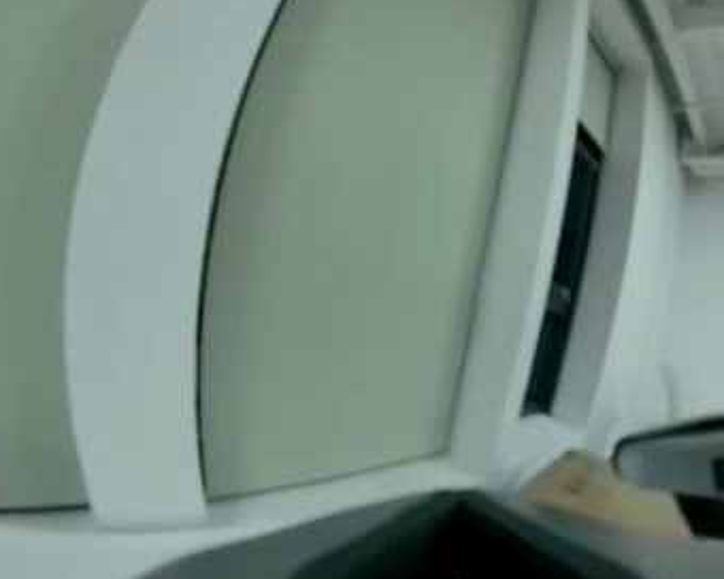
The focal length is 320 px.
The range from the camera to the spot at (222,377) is 68.1 centimetres.
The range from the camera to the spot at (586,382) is 131.3 centimetres.
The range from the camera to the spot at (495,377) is 90.7 centimetres.
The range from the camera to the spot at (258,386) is 71.9 centimetres.
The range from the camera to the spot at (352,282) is 79.4 centimetres.
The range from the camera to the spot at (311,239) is 73.7 centimetres.
